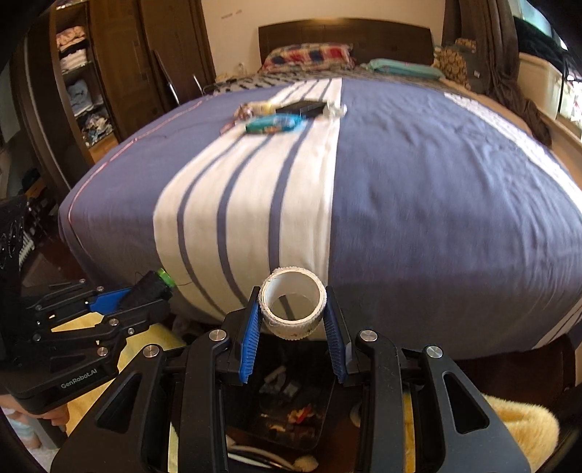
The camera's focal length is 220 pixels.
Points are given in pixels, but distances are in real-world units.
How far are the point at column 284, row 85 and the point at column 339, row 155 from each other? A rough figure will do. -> 77 cm
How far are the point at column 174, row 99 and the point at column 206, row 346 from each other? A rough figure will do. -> 180 cm
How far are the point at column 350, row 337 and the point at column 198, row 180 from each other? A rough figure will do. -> 23 cm
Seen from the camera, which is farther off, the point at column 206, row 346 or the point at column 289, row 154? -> the point at column 289, row 154
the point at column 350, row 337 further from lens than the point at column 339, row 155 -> no
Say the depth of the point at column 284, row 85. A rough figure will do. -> 76 cm
